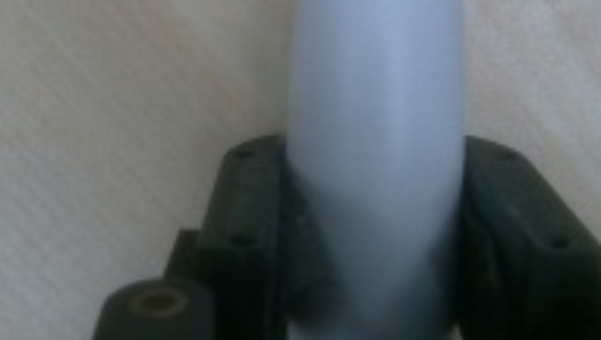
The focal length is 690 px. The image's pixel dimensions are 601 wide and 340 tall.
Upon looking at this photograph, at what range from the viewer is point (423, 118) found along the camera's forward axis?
82 mm

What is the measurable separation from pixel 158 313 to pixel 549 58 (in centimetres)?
7.7

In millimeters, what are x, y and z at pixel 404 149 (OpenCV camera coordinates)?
(12, -3, 82)

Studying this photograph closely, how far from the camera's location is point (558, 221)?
3.01 inches

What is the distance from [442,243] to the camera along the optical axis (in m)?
0.087

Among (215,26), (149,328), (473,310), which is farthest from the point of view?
(215,26)

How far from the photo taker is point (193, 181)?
115 millimetres

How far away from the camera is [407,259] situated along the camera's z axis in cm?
8.5

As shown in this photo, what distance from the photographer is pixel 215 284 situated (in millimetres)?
73

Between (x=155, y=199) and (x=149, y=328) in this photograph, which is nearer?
(x=149, y=328)

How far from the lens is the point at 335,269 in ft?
0.282

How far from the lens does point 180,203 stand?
11.5 centimetres

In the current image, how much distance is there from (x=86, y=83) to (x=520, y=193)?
70 millimetres

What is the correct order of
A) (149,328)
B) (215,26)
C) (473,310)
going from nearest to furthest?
(149,328), (473,310), (215,26)

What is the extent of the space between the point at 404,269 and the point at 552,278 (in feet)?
0.062

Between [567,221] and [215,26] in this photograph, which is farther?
[215,26]

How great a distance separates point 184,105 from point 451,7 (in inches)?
1.91

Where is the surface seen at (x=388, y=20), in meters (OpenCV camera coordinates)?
(0.010, -0.018, 0.079)

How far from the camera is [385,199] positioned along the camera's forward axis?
0.083 m

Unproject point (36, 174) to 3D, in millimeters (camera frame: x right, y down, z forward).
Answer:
(-44, 1, 114)

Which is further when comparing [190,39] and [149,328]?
[190,39]

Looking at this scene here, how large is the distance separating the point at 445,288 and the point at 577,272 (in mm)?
20
